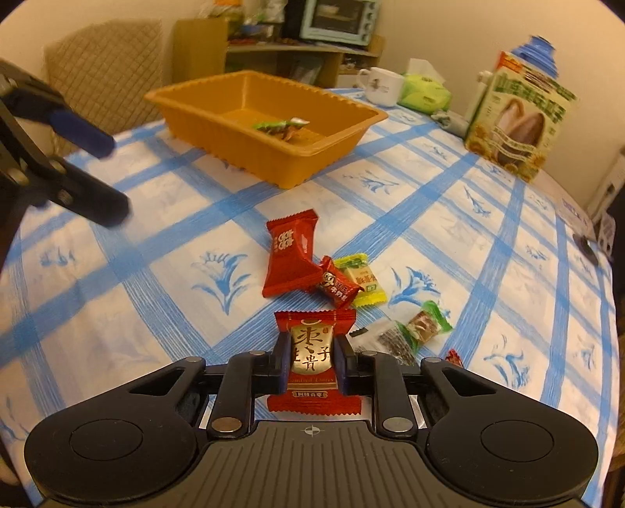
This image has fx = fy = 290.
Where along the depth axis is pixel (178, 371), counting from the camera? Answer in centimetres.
8.0cm
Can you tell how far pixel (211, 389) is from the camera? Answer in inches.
3.3in
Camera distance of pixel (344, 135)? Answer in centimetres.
27.1cm
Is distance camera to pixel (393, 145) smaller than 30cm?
No
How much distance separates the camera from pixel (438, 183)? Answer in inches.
15.1in
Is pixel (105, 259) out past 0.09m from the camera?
Yes
